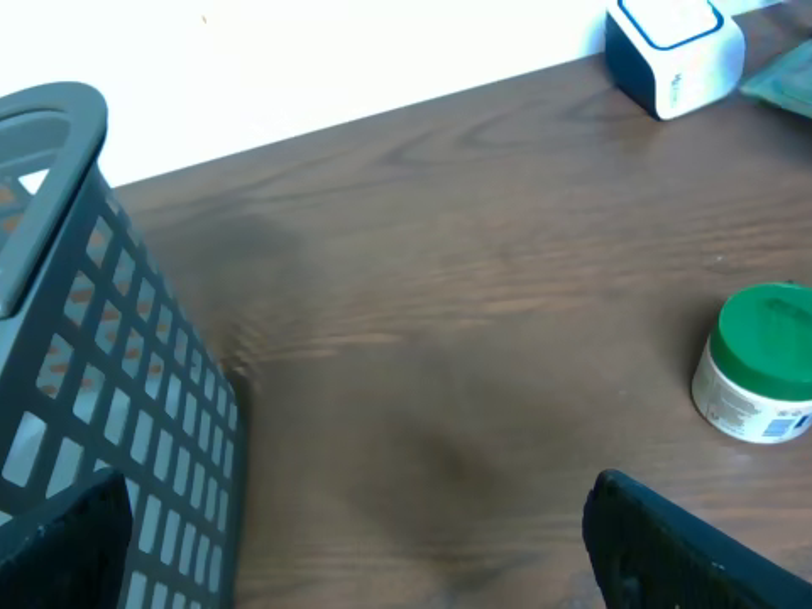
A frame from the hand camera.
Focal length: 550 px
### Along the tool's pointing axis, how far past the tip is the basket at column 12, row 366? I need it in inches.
3.3 in or so.

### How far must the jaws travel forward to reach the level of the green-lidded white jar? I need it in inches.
Roughly 7.2 in.

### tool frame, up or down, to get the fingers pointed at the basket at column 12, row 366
Go down.

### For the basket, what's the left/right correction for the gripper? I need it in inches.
Approximately 4.4 in left.

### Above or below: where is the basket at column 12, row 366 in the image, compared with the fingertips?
The basket at column 12, row 366 appears above the fingertips in the image.

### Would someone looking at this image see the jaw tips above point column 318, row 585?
Yes.

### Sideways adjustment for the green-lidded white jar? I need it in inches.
Roughly 9.2 in right for the green-lidded white jar.

